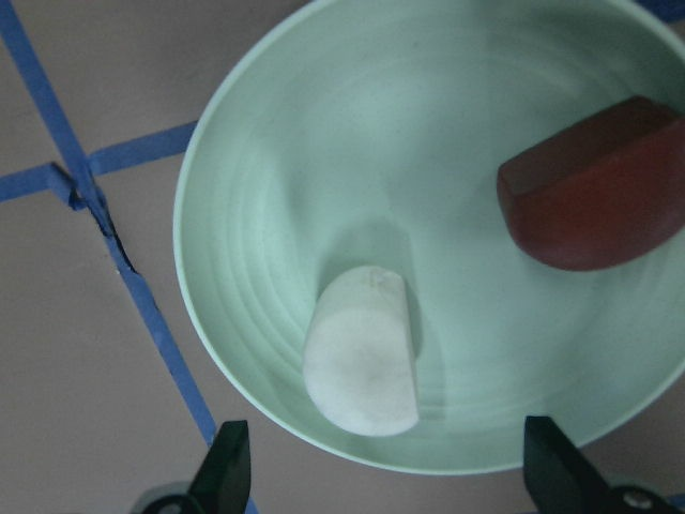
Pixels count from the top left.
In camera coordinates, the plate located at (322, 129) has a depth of 7 in.
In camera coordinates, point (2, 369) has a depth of 10 in.
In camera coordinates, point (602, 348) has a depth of 8 in.
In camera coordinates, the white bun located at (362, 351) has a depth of 7 in.
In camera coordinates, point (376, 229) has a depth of 8 in.
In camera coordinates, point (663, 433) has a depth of 9 in.
